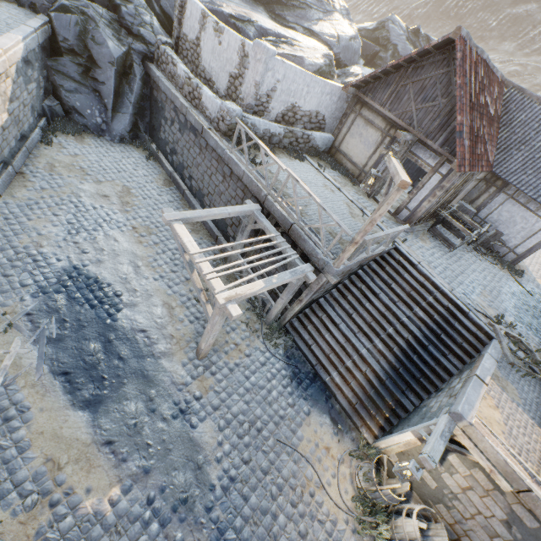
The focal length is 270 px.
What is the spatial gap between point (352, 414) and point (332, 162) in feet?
36.5

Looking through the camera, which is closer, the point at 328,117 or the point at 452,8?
the point at 328,117

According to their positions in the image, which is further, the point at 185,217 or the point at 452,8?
the point at 452,8

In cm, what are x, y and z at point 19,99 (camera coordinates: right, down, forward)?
(-923, -630, 996)

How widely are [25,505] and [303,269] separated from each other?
24.9 feet

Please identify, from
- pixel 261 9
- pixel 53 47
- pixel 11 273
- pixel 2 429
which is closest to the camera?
pixel 2 429

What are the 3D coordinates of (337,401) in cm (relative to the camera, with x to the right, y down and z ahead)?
(220, 427, 884)

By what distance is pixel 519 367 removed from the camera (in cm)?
810

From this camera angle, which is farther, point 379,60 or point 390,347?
point 379,60

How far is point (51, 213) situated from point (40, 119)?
18.8ft

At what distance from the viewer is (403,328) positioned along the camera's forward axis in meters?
9.43

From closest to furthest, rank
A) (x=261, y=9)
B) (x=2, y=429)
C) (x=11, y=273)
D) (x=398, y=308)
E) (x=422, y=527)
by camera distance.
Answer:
(x=2, y=429) → (x=422, y=527) → (x=11, y=273) → (x=398, y=308) → (x=261, y=9)

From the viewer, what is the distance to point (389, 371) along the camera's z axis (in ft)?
29.2

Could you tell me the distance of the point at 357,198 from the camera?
478 inches

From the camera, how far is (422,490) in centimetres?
731

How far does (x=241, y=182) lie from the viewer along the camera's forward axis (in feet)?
33.9

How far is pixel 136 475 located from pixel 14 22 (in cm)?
1644

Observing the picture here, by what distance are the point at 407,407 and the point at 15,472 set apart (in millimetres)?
9765

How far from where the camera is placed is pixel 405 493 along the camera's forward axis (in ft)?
24.4

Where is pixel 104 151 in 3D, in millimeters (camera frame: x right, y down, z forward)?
(-7834, -5601, 12758)

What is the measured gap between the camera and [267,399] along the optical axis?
318 inches

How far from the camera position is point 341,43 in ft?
65.1

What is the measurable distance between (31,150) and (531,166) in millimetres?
21613
